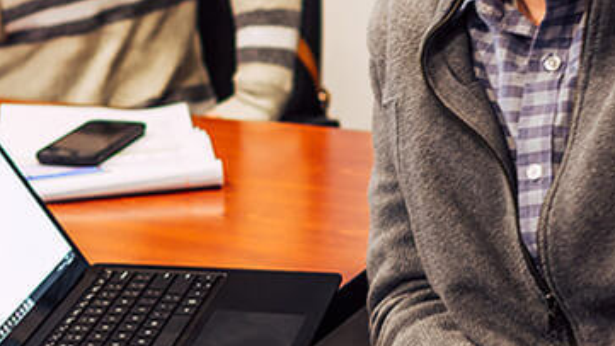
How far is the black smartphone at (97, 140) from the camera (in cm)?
152.6
